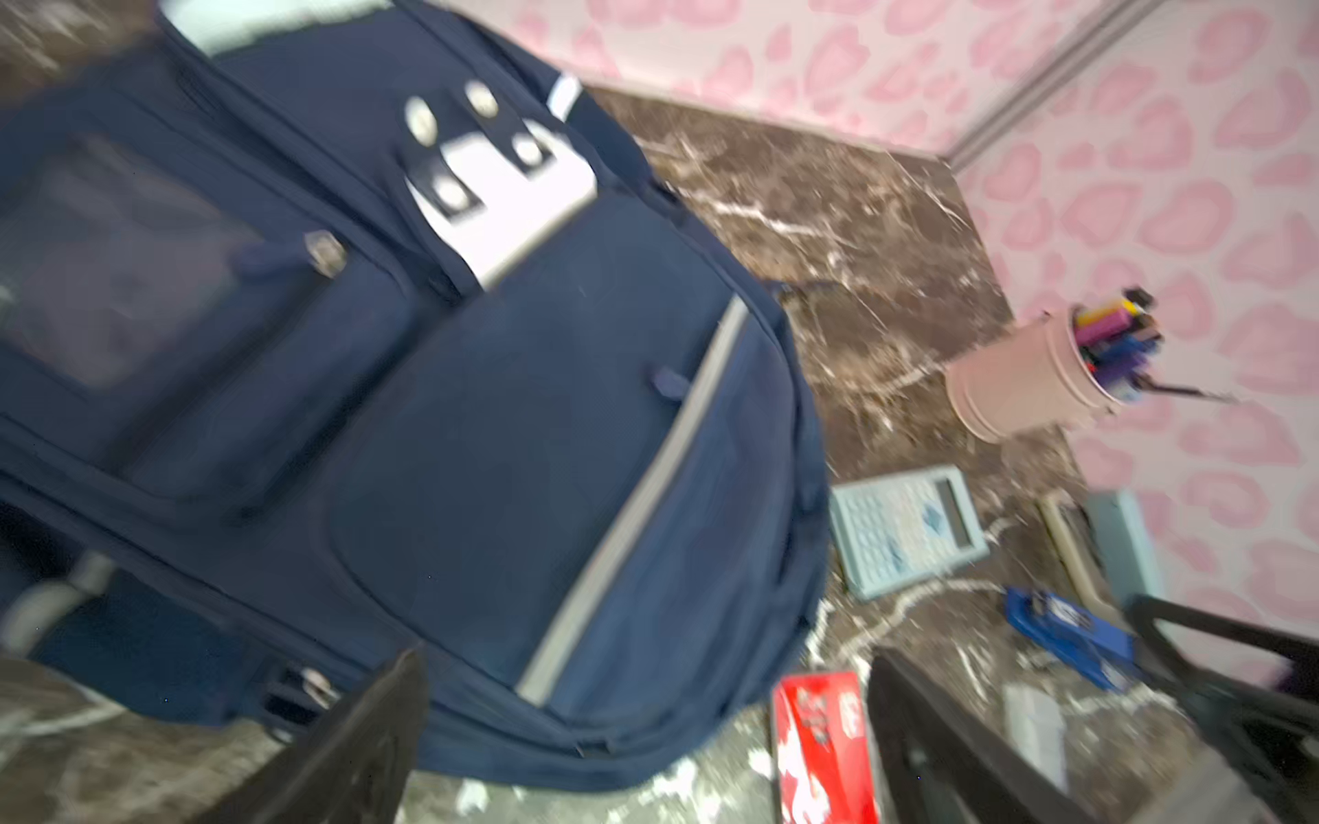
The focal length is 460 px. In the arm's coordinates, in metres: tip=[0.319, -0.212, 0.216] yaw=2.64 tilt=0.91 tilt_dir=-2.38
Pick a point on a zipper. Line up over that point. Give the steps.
Zipper: at (538, 682)
Spot straight below the gripper: (550, 649)
Offset right in the image ≈ -0.004 m
Offset up in the image ≈ -0.010 m
Image right, in the arm's axes = (cos(yaw), sin(yaw)) = (cos(2.64), sin(2.64)) = (-0.877, 0.481)
Image up, in the arm's axes = (-sin(yaw), cos(yaw)) = (-0.481, -0.877)
Move = offset right × image right + offset up × image up = -0.004 × (-0.877, 0.481) + (-0.010) × (-0.481, -0.877) = (0.008, 0.007) m
Target = tip + move = (0.319, -0.212) + (0.008, 0.007) = (0.327, -0.205) m
Distance to move = √(0.008² + 0.007²) = 0.011 m
Already lined up (within 0.02 m)? 0.011 < 0.02, so yes
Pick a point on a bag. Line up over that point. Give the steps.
Bag: at (405, 390)
Spot straight below the gripper: (550, 649)
Offset right in the image ≈ -0.062 m
Offset up in the image ≈ 0.088 m
Image right, in the arm's axes = (cos(yaw), sin(yaw)) = (cos(2.64), sin(2.64)) = (-0.877, 0.481)
Image up, in the arm's axes = (-sin(yaw), cos(yaw)) = (-0.481, -0.877)
Move = offset right × image right + offset up × image up = -0.062 × (-0.877, 0.481) + 0.088 × (-0.481, -0.877) = (0.012, -0.107) m
Target = tip + move = (0.319, -0.212) + (0.012, -0.107) = (0.331, -0.319) m
Distance to move = √(0.012² + (-0.107)²) = 0.108 m
Already lined up (within 0.02 m)? 0.108 ≥ 0.02, so no
